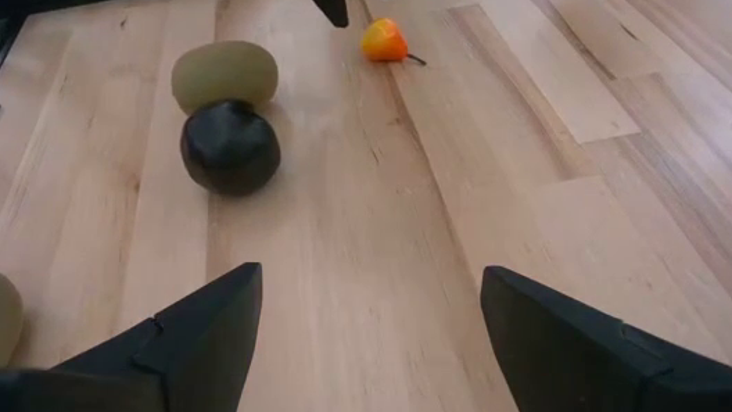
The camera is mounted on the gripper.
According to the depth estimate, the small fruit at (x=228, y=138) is 9.8 inches from the camera.
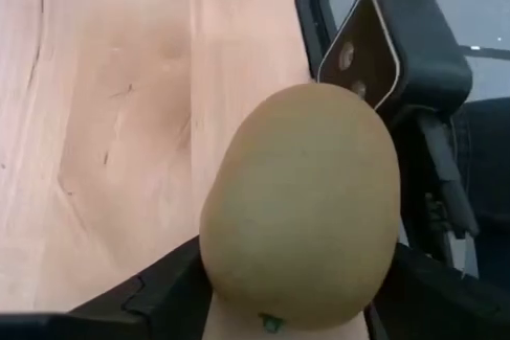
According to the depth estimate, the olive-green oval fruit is 2.9 inches from the camera.
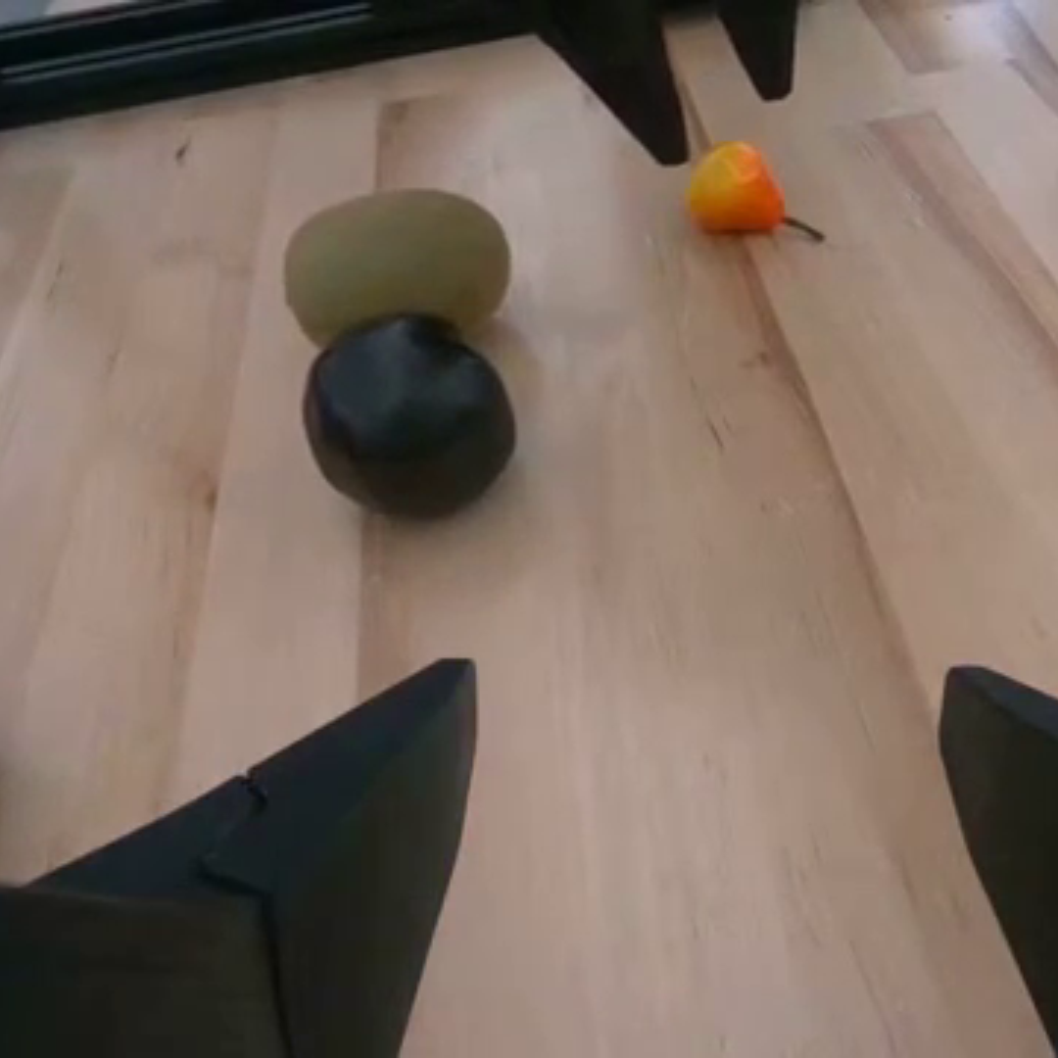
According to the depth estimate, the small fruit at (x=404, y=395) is 9.8 inches from the camera.
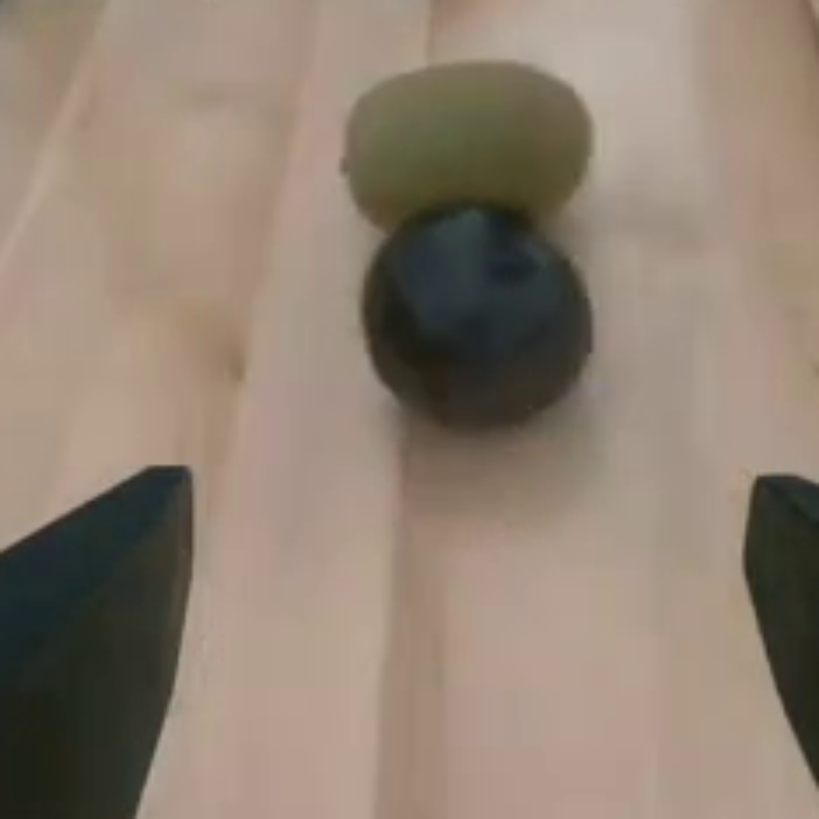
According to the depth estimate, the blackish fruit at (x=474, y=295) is 10.5 inches from the camera.
